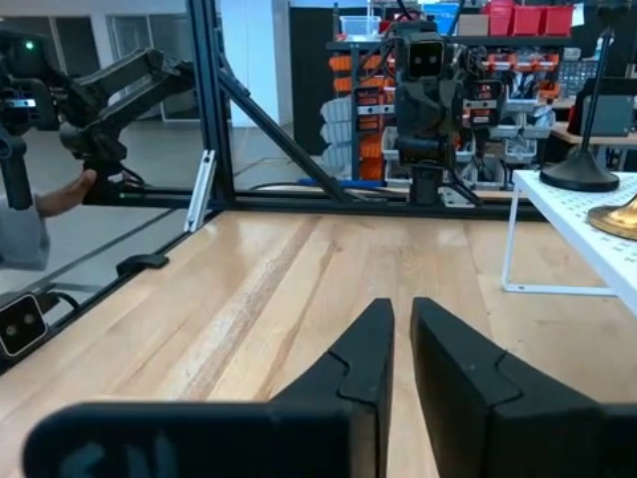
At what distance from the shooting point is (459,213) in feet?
2.304

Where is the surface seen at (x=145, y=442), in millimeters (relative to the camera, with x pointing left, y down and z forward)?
(14, 17, 36)

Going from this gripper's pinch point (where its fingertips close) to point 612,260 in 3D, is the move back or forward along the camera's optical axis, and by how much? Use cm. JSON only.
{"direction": "forward", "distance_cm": 11.9}

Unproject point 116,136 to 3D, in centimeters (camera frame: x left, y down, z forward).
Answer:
(36.4, -18.7, 81.3)

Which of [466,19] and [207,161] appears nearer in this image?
[207,161]

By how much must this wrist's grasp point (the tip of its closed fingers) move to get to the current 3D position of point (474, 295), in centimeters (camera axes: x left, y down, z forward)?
(-15.5, 4.4, 35.9)

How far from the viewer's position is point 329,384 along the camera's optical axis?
63 mm

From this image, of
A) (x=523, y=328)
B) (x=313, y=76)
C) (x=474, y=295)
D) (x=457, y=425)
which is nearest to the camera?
(x=457, y=425)

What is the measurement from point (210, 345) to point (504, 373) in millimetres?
375

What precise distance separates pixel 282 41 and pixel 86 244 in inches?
112.43

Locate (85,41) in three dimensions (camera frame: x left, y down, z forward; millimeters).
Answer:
(2343, -1998, 4562)

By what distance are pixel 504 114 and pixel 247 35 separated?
11.158 feet

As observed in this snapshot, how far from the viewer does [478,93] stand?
81.20 inches

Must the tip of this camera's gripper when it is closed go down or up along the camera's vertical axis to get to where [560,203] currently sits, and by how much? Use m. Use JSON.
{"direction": "up", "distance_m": 0.047}

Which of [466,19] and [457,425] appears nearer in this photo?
[457,425]

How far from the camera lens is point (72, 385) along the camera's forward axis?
36.5 cm

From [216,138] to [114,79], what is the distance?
0.223 metres

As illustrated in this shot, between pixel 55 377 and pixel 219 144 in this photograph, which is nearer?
pixel 55 377

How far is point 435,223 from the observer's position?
68.8cm

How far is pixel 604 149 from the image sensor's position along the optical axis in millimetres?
2159

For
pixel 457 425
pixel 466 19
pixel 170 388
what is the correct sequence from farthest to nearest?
pixel 466 19
pixel 170 388
pixel 457 425

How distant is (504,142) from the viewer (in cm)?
211.5

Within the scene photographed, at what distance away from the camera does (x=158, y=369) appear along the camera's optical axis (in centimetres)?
37.8

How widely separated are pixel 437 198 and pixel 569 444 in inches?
27.74

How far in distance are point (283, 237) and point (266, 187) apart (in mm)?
270

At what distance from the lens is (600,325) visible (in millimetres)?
397

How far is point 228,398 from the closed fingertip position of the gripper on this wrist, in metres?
0.269
